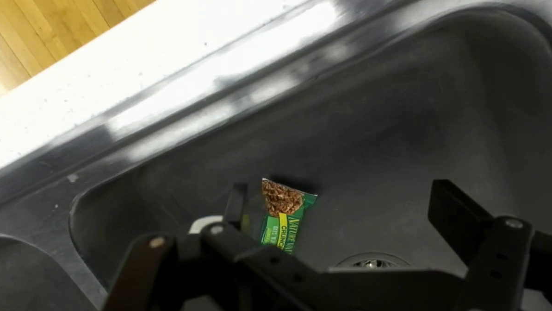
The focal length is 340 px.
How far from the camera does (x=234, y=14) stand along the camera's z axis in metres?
0.190

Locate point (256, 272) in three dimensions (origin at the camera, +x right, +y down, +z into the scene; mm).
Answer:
(-5, 30, 88)

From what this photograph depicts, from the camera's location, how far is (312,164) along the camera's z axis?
1.175ft

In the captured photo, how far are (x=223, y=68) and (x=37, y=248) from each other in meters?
0.222

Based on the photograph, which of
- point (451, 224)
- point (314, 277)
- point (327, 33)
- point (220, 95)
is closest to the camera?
point (314, 277)

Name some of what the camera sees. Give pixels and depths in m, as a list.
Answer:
- green granola bar packet (283, 218): 0.362 m

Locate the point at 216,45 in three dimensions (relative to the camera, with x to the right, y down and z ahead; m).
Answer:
(-0.035, -0.064, 0.197)

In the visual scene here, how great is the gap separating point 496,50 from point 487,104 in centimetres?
8.7

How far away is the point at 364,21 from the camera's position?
17.8 centimetres

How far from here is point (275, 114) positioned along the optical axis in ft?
1.115

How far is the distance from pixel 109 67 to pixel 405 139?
10.51 inches

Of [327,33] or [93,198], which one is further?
[93,198]

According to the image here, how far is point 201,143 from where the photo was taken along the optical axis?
360 millimetres

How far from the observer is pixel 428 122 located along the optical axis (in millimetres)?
326

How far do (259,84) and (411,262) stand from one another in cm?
30.5

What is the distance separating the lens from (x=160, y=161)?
0.363 meters

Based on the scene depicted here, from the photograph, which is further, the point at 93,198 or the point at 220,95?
the point at 93,198

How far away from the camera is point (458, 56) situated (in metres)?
0.292
